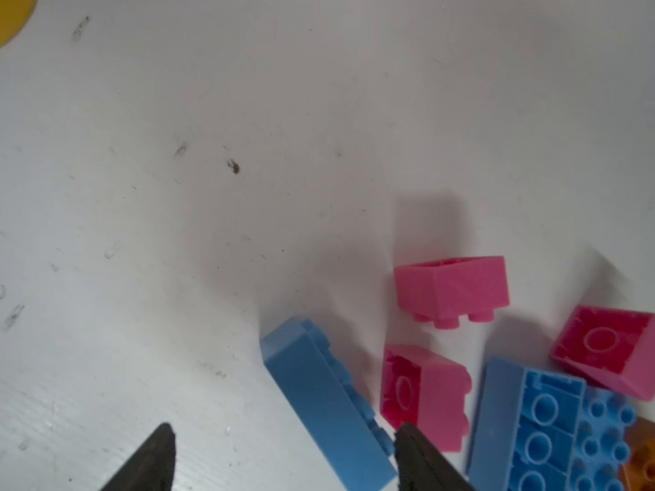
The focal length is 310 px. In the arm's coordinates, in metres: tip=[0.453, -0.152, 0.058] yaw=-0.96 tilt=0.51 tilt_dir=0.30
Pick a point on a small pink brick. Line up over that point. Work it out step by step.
Small pink brick: at (425, 382)
Spot straight below the gripper: (264, 385)
Offset right in the image ~ 0.059 m
Offset up in the image ~ 0.009 m
Image right, in the arm's axes = (cos(yaw), sin(yaw)) = (cos(-0.96), sin(-0.96)) = (0.574, -0.819)
Image up, in the arm's axes = (-sin(yaw), cos(yaw)) = (0.819, 0.574)
Move = offset right * image right + offset up * image up = 0.059 * (0.574, -0.819) + 0.009 * (0.819, 0.574) = (0.041, -0.043) m
Goal = tip + move = (0.453, -0.152) + (0.041, -0.043) = (0.494, -0.195) m
Length of the move = sqrt(0.041**2 + (-0.043)**2) = 0.059 m
Lined up before moving (within 0.02 m)? 0.059 >= 0.02, so no
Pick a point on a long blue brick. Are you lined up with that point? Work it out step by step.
Long blue brick: at (313, 378)
Spot straight below the gripper: (264, 385)
Offset right in the image ~ 0.015 m
Offset up in the image ~ 0.013 m
Image right, in the arm's axes = (cos(yaw), sin(yaw)) = (cos(-0.96), sin(-0.96)) = (0.574, -0.819)
Image up, in the arm's axes = (-sin(yaw), cos(yaw)) = (0.819, 0.574)
Move = offset right * image right + offset up * image up = 0.015 * (0.574, -0.819) + 0.013 * (0.819, 0.574) = (0.019, -0.005) m
Goal = tip + move = (0.453, -0.152) + (0.019, -0.005) = (0.472, -0.157) m
Length of the move = sqrt(0.019**2 + (-0.005)**2) = 0.01965 m
Lined up (within 0.02 m)? 0.01965 < 0.02, so yes
